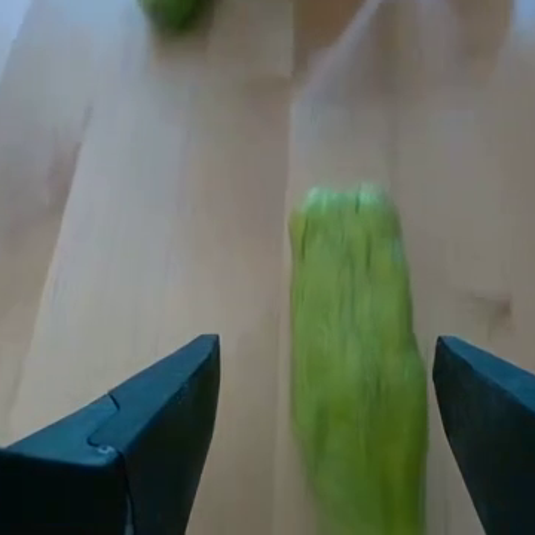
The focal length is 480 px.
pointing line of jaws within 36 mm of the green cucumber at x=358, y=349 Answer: Yep
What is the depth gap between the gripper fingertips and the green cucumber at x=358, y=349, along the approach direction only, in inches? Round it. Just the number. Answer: 1
